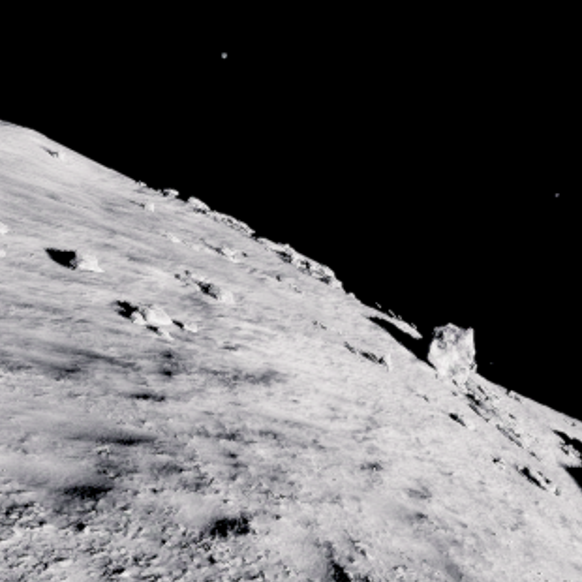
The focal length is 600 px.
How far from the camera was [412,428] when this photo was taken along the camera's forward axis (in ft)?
58.0

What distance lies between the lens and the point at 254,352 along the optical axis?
17109 millimetres

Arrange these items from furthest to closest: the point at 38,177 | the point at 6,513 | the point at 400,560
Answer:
the point at 38,177, the point at 400,560, the point at 6,513

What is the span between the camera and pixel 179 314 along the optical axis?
17.2 metres

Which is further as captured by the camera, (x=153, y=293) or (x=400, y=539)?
(x=153, y=293)

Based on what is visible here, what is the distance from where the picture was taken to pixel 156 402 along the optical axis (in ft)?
29.2

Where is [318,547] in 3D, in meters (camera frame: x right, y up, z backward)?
(0.26, -2.43, -5.45)

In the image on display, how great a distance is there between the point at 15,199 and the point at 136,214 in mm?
12889

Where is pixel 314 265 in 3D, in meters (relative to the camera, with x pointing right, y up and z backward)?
(1.94, 1.56, -43.73)

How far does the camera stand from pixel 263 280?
31978 mm

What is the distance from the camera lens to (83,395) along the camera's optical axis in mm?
7922

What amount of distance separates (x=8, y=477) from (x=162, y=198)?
39722 millimetres

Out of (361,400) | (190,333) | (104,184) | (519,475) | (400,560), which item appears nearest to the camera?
(400,560)

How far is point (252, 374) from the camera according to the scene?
14480 millimetres

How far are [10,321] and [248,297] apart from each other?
49.1 ft

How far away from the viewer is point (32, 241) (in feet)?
57.7

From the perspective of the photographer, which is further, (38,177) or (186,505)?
(38,177)

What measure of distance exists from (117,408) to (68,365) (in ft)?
5.75

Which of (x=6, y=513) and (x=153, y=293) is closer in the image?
(x=6, y=513)

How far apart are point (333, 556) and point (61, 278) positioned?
11744mm

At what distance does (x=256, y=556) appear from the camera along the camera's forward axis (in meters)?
4.81

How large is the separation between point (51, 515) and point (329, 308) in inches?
1129

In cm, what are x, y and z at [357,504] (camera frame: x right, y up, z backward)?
(87, -279, -750)
